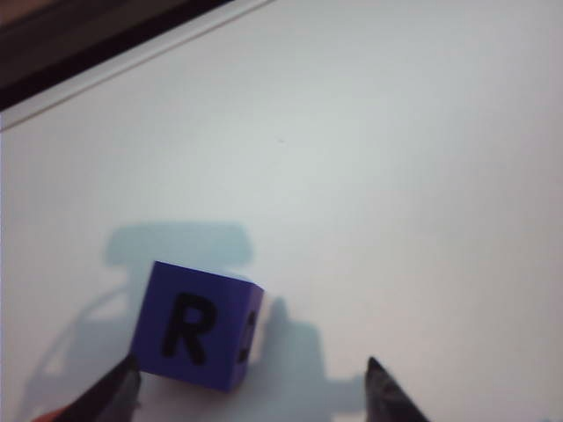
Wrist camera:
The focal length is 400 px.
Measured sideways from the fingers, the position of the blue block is 3.5 cm left.
